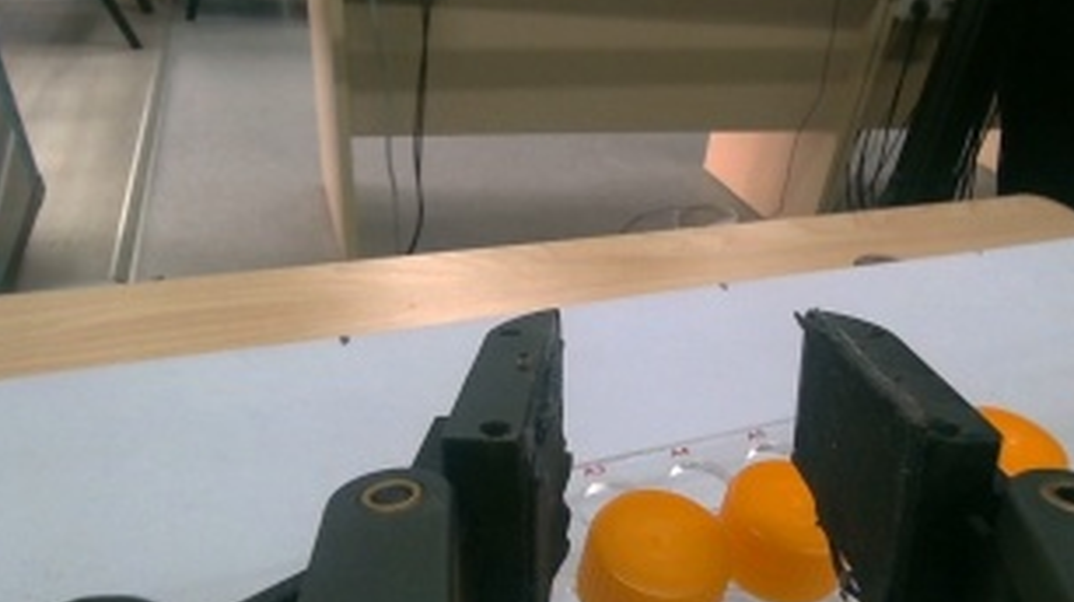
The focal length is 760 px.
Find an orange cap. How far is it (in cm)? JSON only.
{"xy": [652, 565], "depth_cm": 10.2}
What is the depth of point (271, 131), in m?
2.27
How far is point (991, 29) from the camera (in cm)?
133.1
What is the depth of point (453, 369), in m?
0.33
